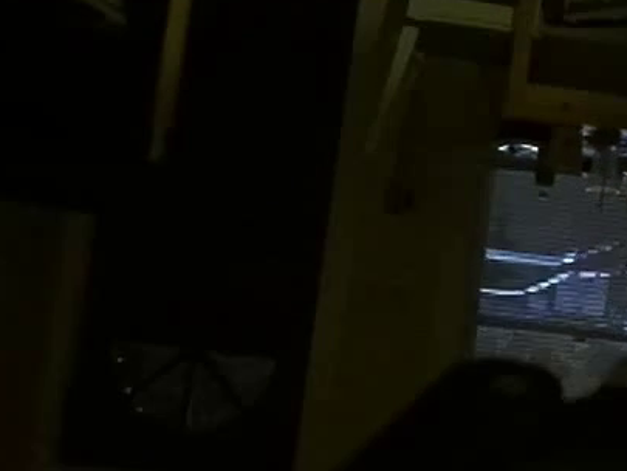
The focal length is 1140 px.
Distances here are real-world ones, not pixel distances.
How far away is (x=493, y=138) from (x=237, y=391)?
1.267 meters

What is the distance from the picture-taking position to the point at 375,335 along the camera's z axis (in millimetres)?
3999

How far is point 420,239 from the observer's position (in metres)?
3.940

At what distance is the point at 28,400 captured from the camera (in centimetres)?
392.5

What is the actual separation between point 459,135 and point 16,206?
139.5 cm

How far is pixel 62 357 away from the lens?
408.4cm

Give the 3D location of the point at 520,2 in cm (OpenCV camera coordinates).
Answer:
(59.7, -67.9, 325.0)

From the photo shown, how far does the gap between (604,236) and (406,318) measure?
749 millimetres

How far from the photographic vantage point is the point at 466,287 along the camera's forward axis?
394.3 cm

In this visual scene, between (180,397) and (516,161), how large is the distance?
4.592 ft

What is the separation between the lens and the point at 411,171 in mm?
3930

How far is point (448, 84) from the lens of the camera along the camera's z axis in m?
3.896

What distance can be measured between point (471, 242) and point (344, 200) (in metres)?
0.456

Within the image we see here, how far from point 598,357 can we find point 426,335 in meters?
0.612

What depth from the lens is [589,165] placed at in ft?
10.870

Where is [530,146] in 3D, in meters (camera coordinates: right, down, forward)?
(0.660, -0.274, 3.434)

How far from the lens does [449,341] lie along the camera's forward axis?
397.6cm

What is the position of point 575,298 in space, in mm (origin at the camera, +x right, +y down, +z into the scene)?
(912, 223, 3909)
